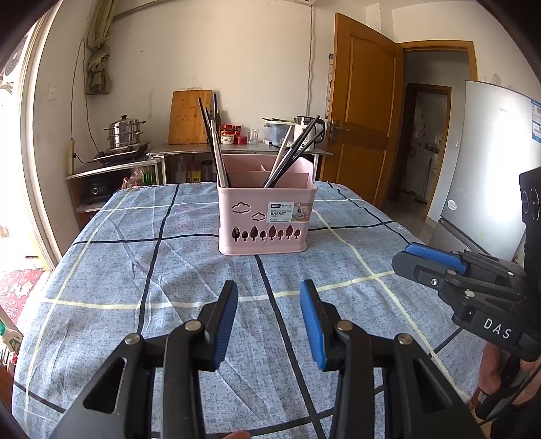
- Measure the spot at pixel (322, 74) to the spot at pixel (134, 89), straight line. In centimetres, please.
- 155.8 centimetres.
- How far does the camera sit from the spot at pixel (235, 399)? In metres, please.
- 0.135 metres.
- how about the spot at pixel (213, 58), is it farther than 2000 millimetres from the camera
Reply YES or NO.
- NO.
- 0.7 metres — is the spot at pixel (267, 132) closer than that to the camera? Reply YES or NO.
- NO.
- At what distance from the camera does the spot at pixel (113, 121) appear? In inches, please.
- 44.4 inches.
